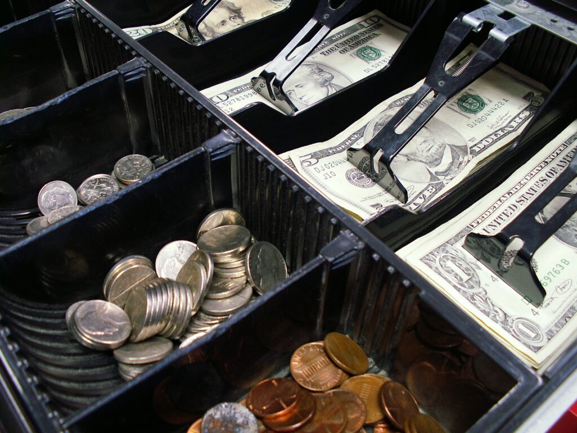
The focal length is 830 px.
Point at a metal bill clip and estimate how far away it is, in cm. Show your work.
Pixel: (437, 89)
Edge pixels: (368, 174), (503, 11)
Apparent size = √((503 − 368)² + (174 − 11)²) = 212 px
Physical size ≈ 9.3 cm
Distance = focal length × physical size / apparent size = 830 × 9.3 / 212 = 36.4 cm
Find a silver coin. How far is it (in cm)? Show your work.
Pixel: (144, 351)
Edge pixels: (114, 357), (172, 345)
Apparent size = √((172 − 114)² + (357 − 345)²) = 59 px
Physical size ≈ 2.0 cm
Distance = focal length × physical size / apparent size = 830 × 2.0 / 59 = 28.1 cm
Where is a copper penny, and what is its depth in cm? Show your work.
Pixel: (273, 397)
Edge pixels: (246, 406), (300, 388)
Apparent size = √((300 − 246)² + (406 − 388)²) = 57 px
Physical size ≈ 1.9 cm
Distance = focal length × physical size / apparent size = 830 × 1.9 / 57 = 27.7 cm
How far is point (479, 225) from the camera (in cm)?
34.8
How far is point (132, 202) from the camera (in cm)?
30.4
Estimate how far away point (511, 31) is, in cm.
36.4
